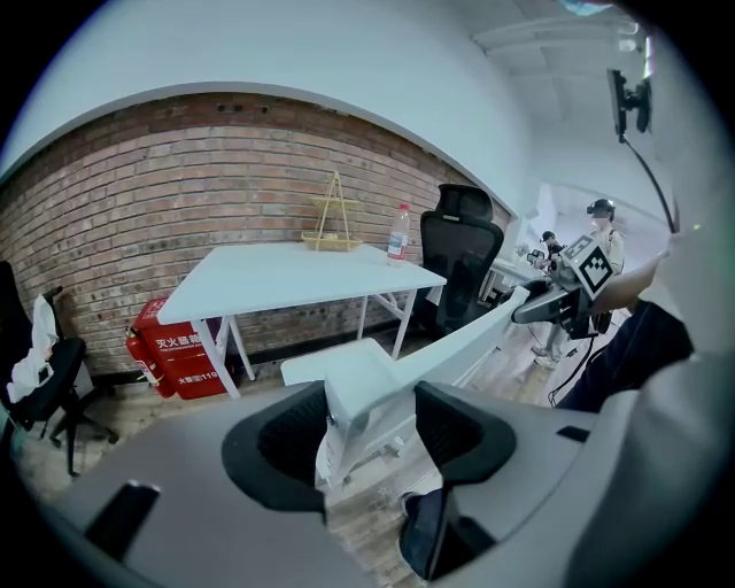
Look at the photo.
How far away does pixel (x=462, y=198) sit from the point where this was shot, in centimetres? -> Close to 73cm.
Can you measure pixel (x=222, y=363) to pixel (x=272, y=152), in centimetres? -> It's about 86cm.
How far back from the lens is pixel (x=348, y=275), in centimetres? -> It's about 50cm away.
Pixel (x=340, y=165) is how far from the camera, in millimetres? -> It's about 758mm away.
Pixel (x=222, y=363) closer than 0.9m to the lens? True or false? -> true
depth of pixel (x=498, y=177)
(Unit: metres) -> I'd say 1.31m.
